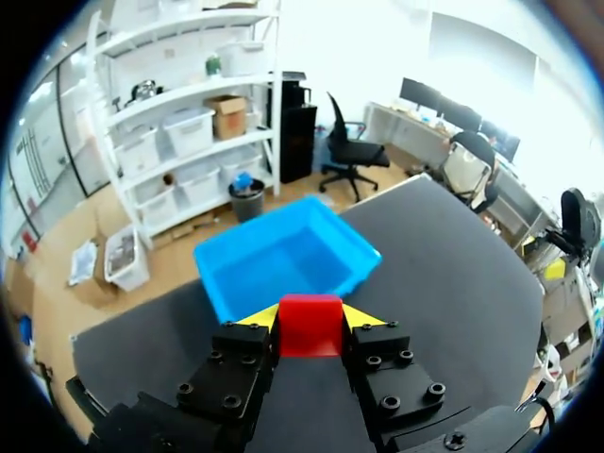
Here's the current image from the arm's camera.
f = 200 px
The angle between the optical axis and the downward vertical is 45 degrees.
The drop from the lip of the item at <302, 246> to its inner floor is 0.07 meters.
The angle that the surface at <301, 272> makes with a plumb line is 89 degrees.
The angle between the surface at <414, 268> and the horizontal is 0 degrees.
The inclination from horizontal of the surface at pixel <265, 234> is 85 degrees.
